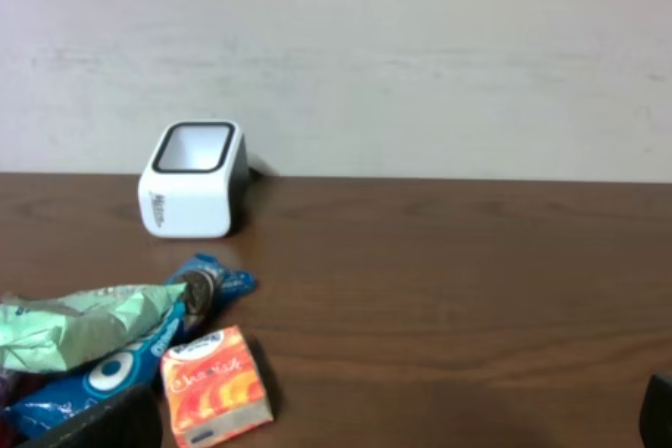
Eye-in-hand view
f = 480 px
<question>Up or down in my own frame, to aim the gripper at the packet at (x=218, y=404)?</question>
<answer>down</answer>
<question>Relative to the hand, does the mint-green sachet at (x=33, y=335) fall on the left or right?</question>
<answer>left</answer>
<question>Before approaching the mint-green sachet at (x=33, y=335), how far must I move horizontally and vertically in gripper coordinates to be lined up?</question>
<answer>190 mm to the left, 73 mm down</answer>
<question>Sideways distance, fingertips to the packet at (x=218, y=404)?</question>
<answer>98 mm to the left</answer>
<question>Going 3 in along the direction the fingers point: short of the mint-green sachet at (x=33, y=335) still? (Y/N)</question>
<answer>Y</answer>
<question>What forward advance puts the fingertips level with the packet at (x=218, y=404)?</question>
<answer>about 132 mm</answer>
